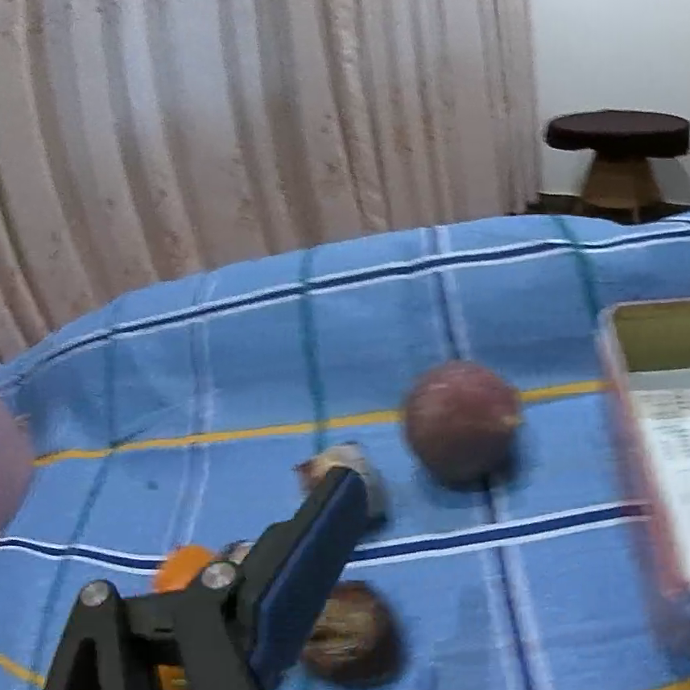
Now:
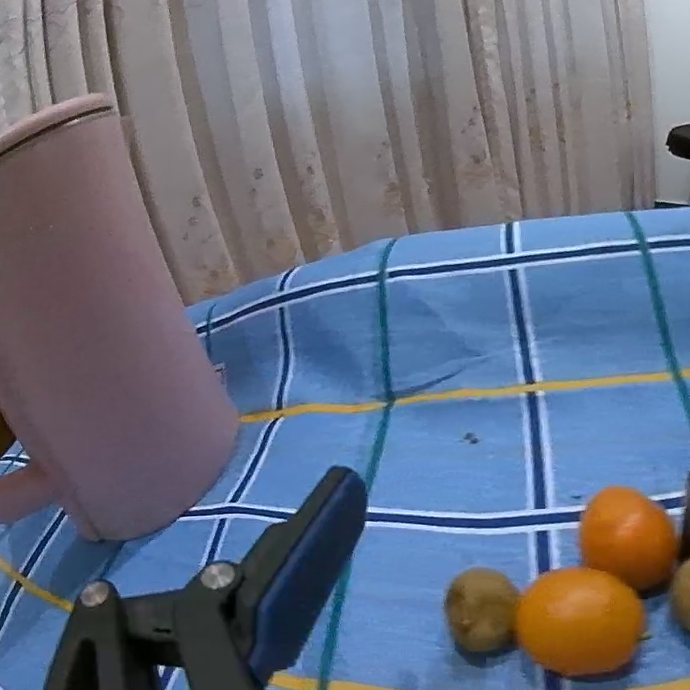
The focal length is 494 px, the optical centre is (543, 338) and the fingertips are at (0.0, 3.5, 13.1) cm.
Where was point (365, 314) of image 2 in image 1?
[100, 369]
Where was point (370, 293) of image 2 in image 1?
[103, 350]
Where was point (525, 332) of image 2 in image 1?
[200, 384]
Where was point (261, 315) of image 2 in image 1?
[44, 370]
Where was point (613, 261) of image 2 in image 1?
[277, 307]
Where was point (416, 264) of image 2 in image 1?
[134, 321]
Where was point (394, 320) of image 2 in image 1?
[117, 375]
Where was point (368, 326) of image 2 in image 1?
[102, 380]
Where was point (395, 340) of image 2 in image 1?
[118, 393]
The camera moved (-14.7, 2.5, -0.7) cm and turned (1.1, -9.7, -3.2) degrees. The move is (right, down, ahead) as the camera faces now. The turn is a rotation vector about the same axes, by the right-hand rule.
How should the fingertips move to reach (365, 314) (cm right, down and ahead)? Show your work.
Same point in image 1: (100, 369)
Lens distortion: too large to triangulate
Estimated depth ≈ 27.9 cm
Right of the camera ≈ -10.5 cm
Down from the camera ≈ -1.4 cm
Offset = (right, down, depth) − fingertips = (-10.5, -1.4, 27.9) − (0.0, 3.5, 13.1) = (-10.5, -4.9, 14.8) cm
Between the fingers? no
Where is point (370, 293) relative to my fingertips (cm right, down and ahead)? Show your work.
Same point in image 1: (103, 350)
Lens distortion: too large to triangulate
Estimated depth ≈ 28.2 cm
Right of the camera ≈ -10.4 cm
Down from the camera ≈ -2.7 cm
Offset = (right, down, depth) − fingertips = (-10.4, -2.7, 28.2) − (0.0, 3.5, 13.1) = (-10.4, -6.2, 15.1) cm
Between the fingers? no
